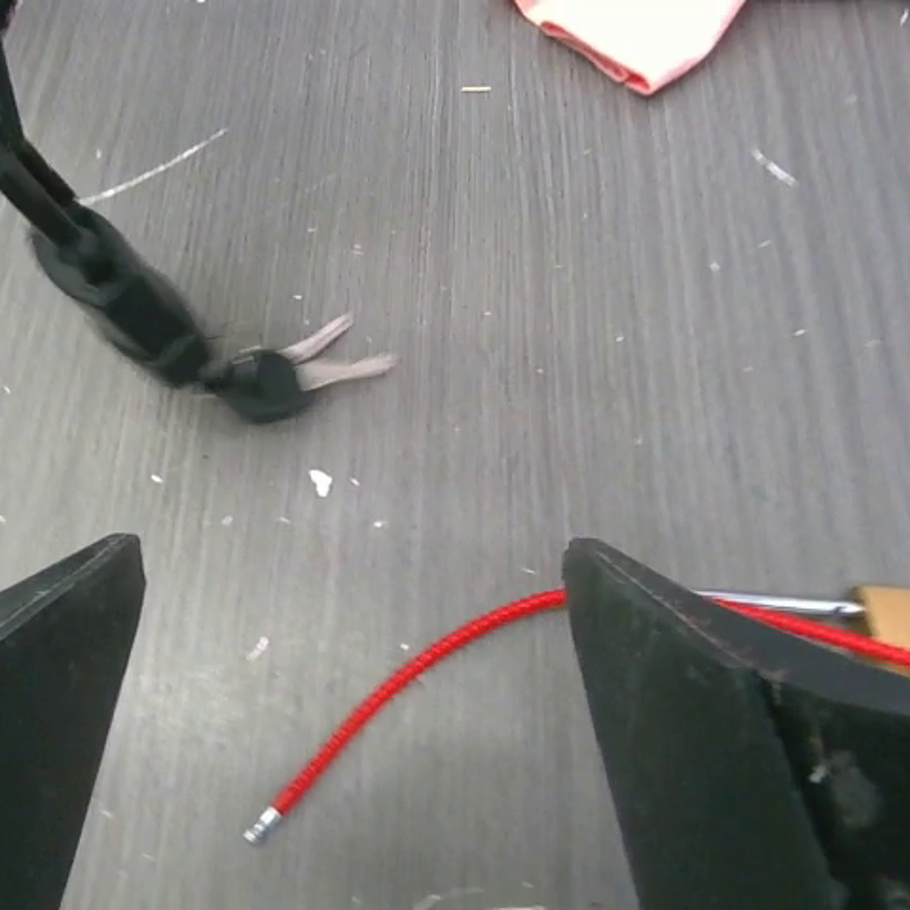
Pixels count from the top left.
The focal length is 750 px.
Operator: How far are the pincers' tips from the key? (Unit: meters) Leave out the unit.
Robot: 0.136
